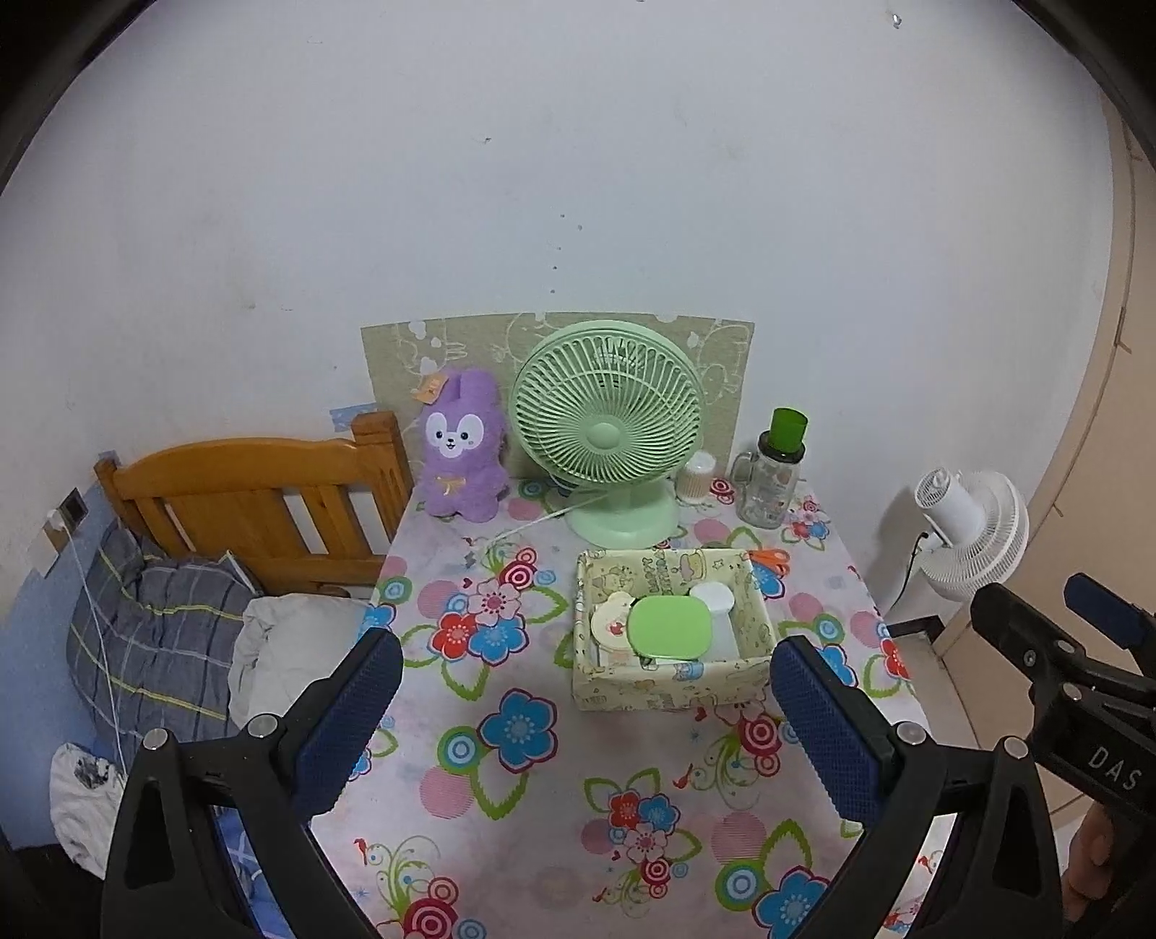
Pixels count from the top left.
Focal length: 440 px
- If you measured from the camera, would the box or the purple plush be closer?
- The box
- The purple plush, length end to end (centimetres)? No need to be exact.
- Approximately 22 cm
- Estimate how far from the lens the green fan is. Give it in centimetres. No need to be exact.
- Approximately 43 cm
- the green fan how wide
Give it in centimetres. No need to be exact.
- Approximately 21 cm
- How far off is the green lid seen at (788, 425) from whoever took this picture (centimetres)? No need to be exact.
- Approximately 56 cm
